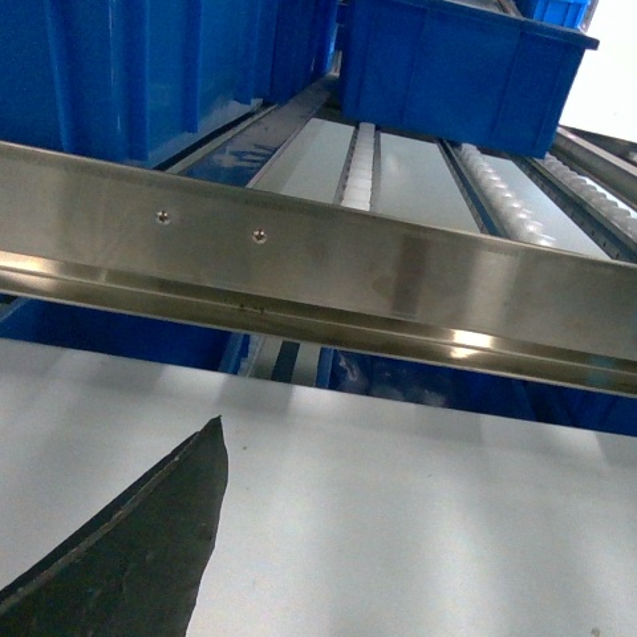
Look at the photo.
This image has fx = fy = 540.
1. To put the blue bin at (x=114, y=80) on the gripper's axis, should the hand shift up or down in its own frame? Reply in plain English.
Go up.
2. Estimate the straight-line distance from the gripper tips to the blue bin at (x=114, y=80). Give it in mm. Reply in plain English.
Approximately 302 millimeters.
